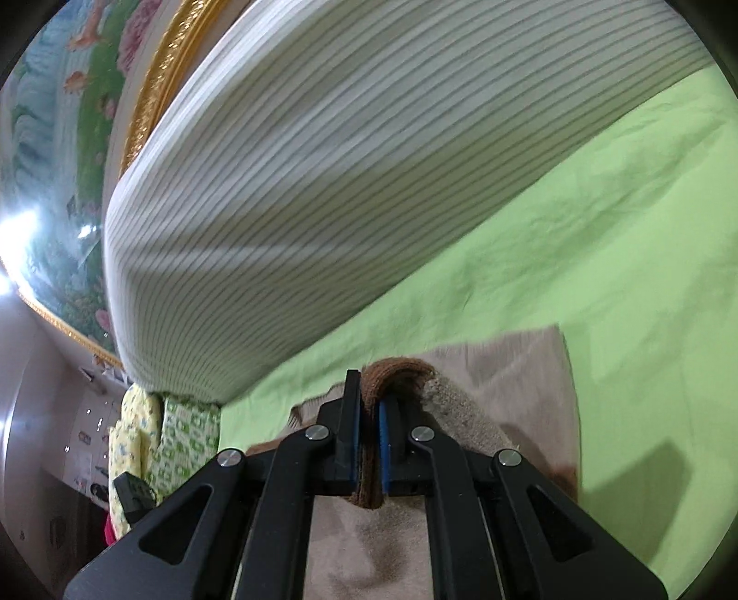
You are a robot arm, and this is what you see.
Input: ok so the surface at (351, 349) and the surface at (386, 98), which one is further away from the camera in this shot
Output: surface at (351, 349)
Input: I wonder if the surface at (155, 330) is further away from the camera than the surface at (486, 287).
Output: yep
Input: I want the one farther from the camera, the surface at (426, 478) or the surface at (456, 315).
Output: surface at (456, 315)
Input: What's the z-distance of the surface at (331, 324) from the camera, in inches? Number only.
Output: 13.6
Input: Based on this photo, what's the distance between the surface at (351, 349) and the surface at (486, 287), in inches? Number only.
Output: 6.5
